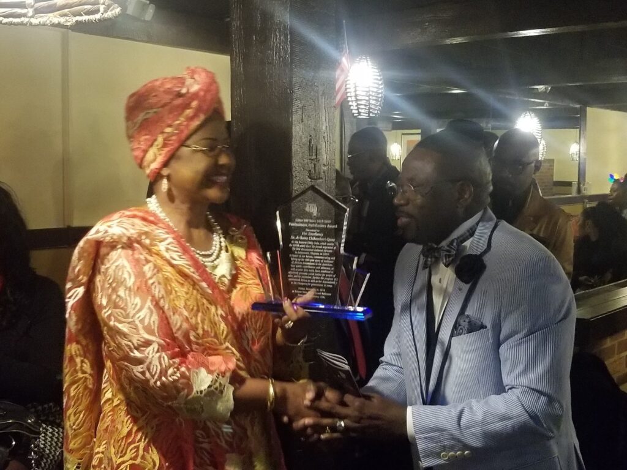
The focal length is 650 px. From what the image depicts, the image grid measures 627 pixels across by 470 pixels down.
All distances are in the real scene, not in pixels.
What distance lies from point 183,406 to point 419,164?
0.78 meters

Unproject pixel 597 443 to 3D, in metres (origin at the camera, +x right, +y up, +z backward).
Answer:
(1.05, -0.77, -2.40)

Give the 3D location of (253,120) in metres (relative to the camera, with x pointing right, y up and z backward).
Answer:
(-0.17, 0.31, -1.77)

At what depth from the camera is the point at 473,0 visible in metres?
3.87

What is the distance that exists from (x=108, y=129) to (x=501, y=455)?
9.97ft

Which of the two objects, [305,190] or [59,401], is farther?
[59,401]

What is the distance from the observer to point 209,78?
1.47 metres

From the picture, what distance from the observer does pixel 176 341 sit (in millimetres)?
1348

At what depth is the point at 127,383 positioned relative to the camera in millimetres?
1384

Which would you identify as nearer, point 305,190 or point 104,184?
point 305,190

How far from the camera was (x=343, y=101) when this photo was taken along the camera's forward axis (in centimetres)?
582

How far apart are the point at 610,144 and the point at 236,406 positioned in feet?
39.2

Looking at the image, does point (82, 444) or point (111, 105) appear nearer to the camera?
point (82, 444)

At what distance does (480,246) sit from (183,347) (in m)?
0.71

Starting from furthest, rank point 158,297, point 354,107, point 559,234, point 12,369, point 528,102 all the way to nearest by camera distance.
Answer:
point 528,102, point 354,107, point 559,234, point 12,369, point 158,297

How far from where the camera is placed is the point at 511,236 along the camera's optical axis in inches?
58.8

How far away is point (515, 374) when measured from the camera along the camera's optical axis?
1378mm

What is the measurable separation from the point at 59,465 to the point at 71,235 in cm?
177

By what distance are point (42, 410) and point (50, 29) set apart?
2.22 m

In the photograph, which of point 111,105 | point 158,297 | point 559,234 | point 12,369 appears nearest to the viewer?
point 158,297

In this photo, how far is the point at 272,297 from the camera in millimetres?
1452

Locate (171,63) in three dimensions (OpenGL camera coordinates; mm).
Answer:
(-898, 1084, -4098)

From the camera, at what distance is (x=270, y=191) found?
177cm
